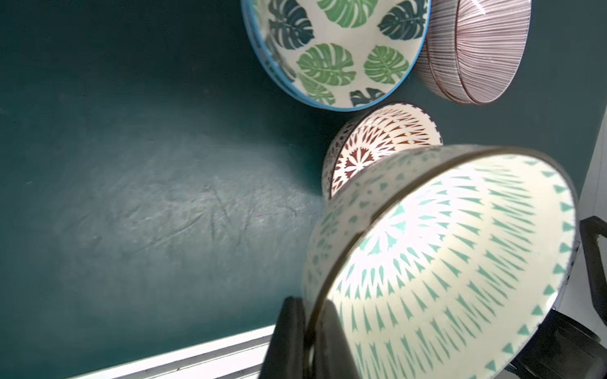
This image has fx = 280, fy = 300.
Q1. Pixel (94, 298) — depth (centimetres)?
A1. Roughly 21.1 cm.

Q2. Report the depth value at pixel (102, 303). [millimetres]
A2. Roughly 214 mm from the viewpoint.

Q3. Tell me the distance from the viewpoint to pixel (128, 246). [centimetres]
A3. About 20.8 cm.

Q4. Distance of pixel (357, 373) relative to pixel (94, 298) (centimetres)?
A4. They're about 21.9 cm apart.

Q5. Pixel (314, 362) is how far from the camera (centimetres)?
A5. I'd estimate 7.5 cm.

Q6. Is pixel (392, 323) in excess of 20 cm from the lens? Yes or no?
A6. no

